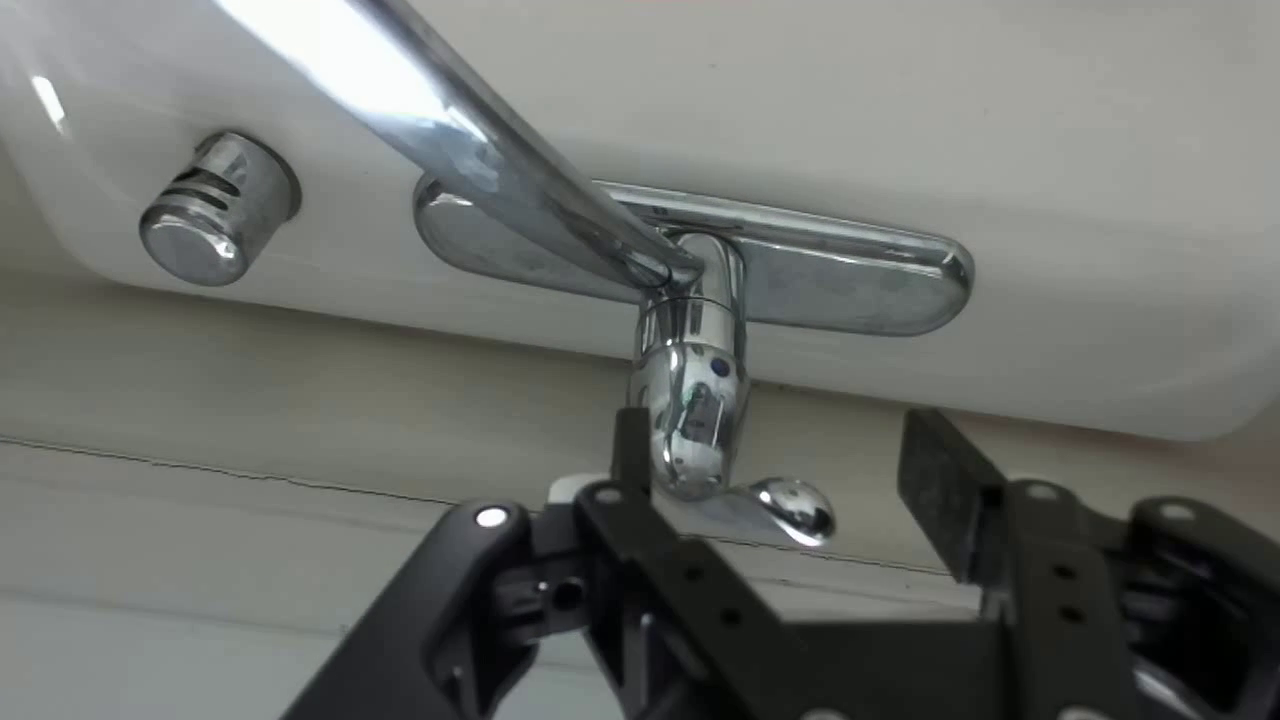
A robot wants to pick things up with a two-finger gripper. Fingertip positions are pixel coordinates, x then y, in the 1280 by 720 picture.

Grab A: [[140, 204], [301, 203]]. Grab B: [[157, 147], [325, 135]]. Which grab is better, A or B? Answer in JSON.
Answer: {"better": "A", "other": "slips"}

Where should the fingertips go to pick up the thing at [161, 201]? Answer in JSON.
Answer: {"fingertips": [[155, 153], [292, 256]]}

